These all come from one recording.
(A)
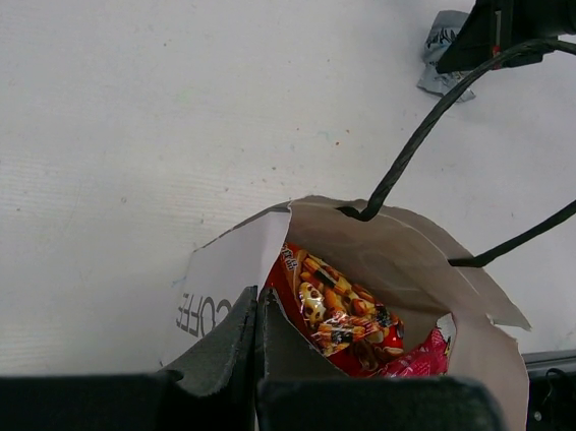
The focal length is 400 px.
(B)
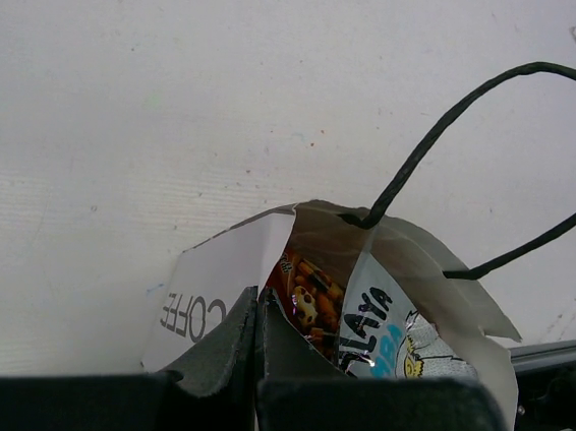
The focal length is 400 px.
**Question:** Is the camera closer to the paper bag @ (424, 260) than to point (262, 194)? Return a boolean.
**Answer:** true

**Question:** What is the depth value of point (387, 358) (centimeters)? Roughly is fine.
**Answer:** 16 centimetres, roughly.

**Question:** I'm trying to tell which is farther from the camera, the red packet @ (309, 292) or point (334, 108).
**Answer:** It would be point (334, 108).

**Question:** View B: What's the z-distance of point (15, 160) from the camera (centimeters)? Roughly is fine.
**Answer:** Roughly 30 centimetres.

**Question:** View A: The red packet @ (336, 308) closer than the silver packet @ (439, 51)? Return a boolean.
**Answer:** true

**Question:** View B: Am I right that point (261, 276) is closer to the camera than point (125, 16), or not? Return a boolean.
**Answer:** true

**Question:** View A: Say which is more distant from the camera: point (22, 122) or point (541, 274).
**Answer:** I'd go with point (541, 274).

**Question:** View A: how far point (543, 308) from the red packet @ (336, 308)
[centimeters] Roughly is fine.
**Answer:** Somewhere around 41 centimetres.

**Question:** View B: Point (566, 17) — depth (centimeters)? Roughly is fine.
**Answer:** Roughly 60 centimetres from the viewpoint.

